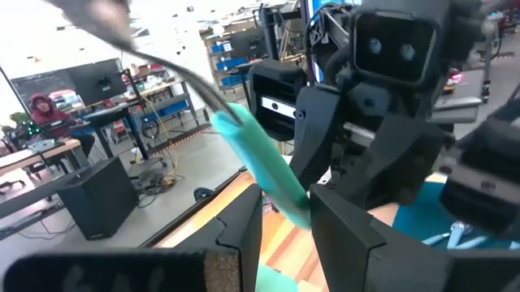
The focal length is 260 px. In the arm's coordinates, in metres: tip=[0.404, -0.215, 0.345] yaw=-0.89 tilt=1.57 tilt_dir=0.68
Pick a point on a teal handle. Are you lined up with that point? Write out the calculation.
Teal handle: pixel (280, 195)
Spot straight below the gripper: (286, 194)
Gap right in the image ~ -0.003 m
Gap up in the image ~ -0.003 m
Image right, in the arm's axes = (cos(yaw), sin(yaw)) = (cos(-0.89), sin(-0.89)) = (0.629, -0.777)
Image up, in the arm's axes = (-sin(yaw), cos(yaw)) = (0.777, 0.629)
Move = gap right * image right + gap up * image up = -0.003 * (0.629, -0.777) + (-0.003) * (0.777, 0.629) = (-0.004, 0.000) m
New position = tip + move = (0.404, -0.215) + (-0.004, 0.000) = (0.400, -0.215) m
Distance to move = sqrt((-0.004)**2 + 0.000**2) = 0.004 m
Lined up (within 0.02 m)? 0.004 < 0.02, so yes
